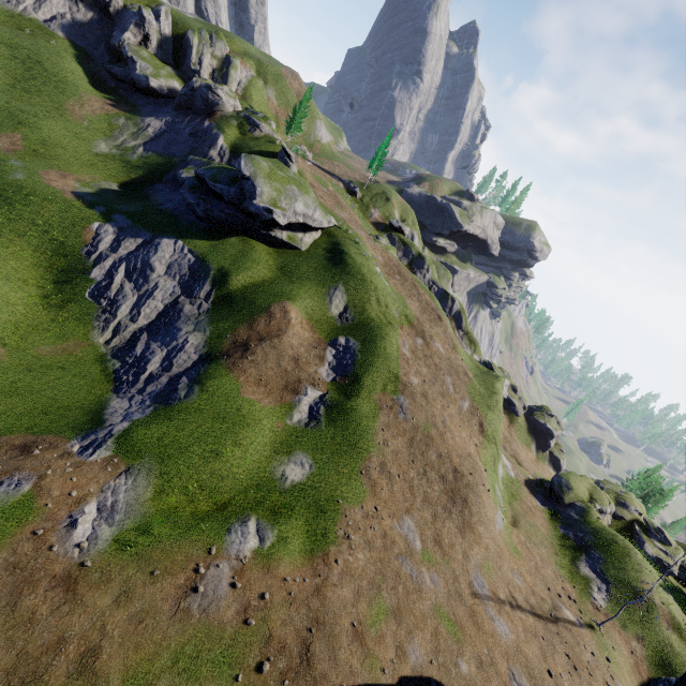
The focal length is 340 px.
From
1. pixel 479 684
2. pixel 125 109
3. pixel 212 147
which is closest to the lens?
pixel 479 684

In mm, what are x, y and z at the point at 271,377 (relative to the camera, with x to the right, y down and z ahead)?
(-5643, 2758, 27156)

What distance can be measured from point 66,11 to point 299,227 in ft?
162

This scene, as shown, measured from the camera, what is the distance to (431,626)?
668 inches

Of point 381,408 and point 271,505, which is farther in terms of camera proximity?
point 381,408

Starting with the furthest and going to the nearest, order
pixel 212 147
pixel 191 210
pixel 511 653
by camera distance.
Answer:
pixel 212 147 > pixel 191 210 > pixel 511 653

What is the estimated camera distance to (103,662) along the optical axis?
11.6m

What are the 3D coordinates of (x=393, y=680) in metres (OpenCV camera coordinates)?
(2.12, 14.01, 14.26)

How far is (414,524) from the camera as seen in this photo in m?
21.7

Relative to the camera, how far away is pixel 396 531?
20.7 m

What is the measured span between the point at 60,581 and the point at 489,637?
65.7ft

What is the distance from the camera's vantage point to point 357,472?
22.6 metres

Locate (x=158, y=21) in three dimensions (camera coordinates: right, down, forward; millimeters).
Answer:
(-28233, -49020, 52375)

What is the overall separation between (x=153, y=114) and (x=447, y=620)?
63782 mm

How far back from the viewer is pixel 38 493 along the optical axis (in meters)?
15.4

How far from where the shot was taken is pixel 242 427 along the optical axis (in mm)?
22094

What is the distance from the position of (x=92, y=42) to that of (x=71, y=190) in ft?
115

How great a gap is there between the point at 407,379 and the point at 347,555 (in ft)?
53.0

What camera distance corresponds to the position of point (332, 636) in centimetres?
1451

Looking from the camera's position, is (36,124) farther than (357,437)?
Yes

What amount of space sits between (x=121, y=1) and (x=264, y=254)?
51218mm

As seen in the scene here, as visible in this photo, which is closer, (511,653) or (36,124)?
(511,653)

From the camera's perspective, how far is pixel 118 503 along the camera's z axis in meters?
16.5
